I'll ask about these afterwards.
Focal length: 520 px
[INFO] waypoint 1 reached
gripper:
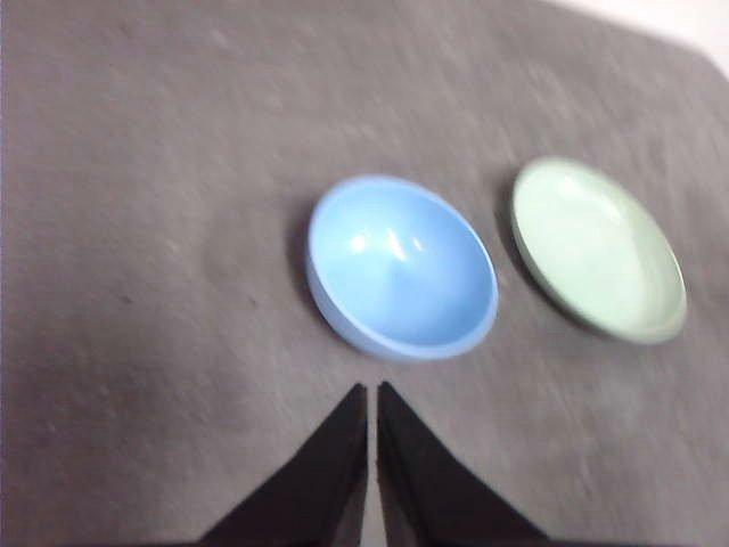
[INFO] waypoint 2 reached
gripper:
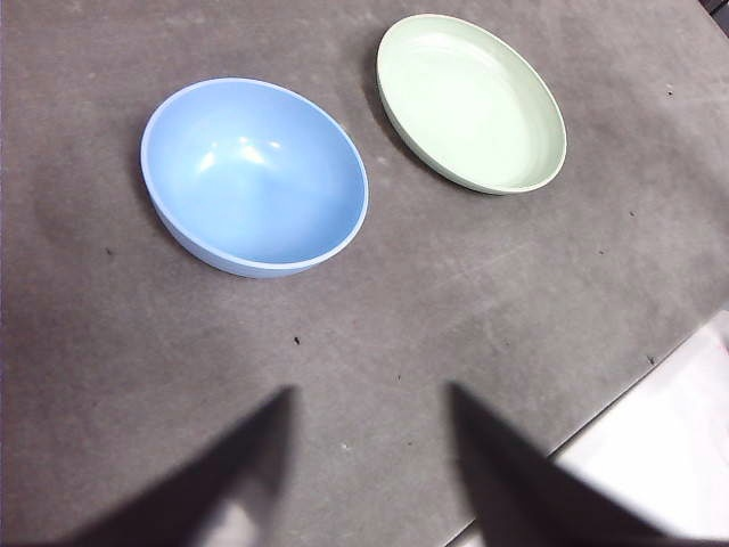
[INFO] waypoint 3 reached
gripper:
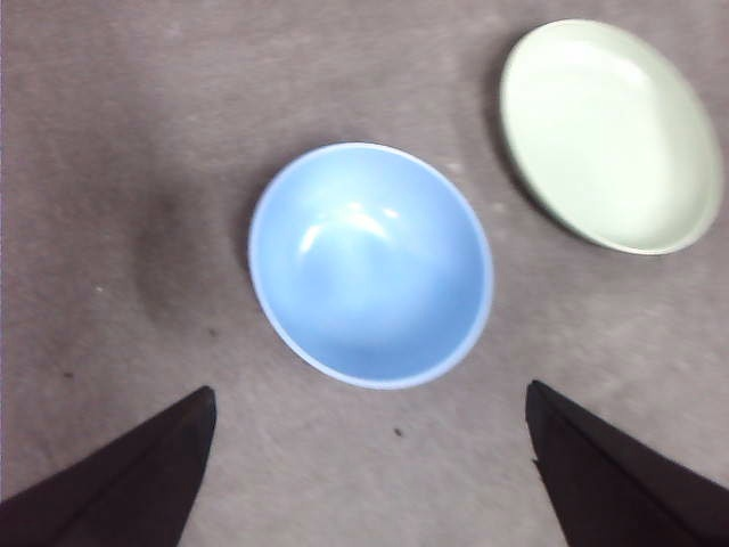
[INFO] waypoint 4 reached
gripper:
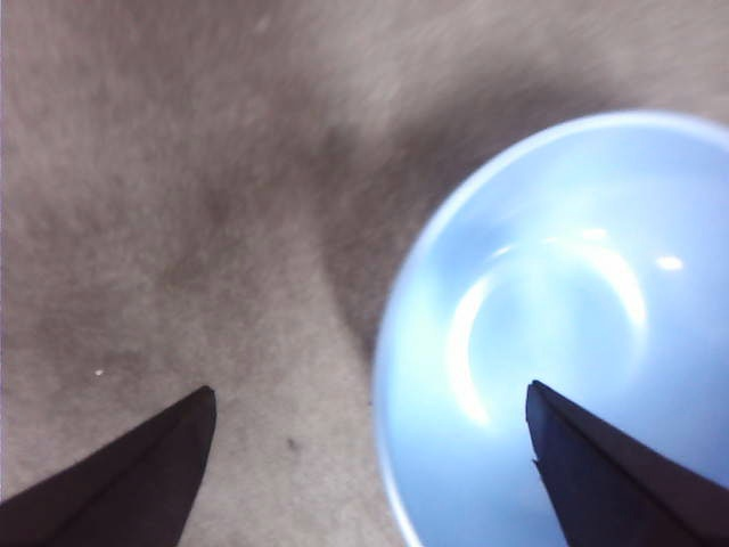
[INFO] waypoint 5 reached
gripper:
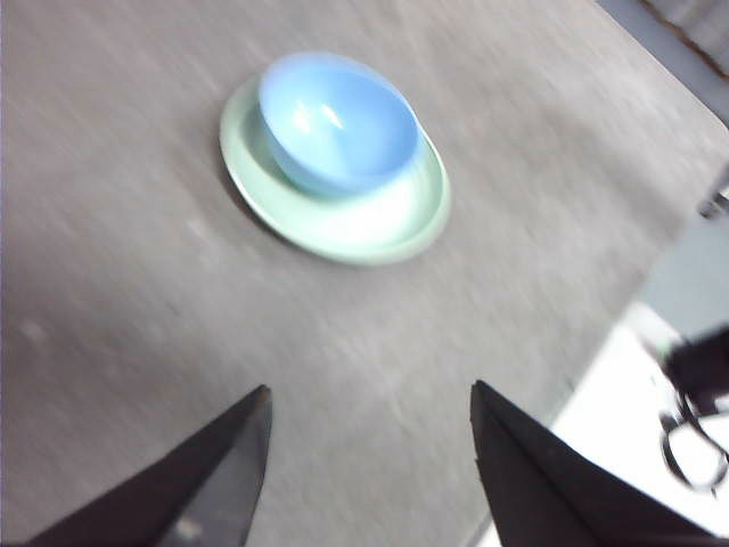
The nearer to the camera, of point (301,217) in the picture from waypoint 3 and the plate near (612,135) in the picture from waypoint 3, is point (301,217) in the picture from waypoint 3.
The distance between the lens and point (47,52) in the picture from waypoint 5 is 412 millimetres.
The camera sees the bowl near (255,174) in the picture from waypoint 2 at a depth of 361 millimetres.
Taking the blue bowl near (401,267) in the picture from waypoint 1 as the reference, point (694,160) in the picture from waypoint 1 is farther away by 337 millimetres.
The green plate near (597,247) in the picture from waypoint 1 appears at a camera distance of 521 millimetres.
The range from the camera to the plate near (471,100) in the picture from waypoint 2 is 505 millimetres.
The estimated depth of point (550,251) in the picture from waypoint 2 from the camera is 466 millimetres.
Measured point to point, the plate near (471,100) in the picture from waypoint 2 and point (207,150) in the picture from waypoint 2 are 275 millimetres apart.
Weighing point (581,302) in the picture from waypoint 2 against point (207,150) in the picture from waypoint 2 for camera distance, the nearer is point (207,150) in the picture from waypoint 2.
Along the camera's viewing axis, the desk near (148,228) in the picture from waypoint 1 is 332 millimetres out.
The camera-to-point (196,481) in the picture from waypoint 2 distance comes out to 81 millimetres.
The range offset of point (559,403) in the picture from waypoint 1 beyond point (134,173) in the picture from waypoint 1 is 54 millimetres.
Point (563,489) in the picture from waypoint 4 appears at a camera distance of 103 millimetres.
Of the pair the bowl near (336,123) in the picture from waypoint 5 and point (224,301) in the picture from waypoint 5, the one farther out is the bowl near (336,123) in the picture from waypoint 5.
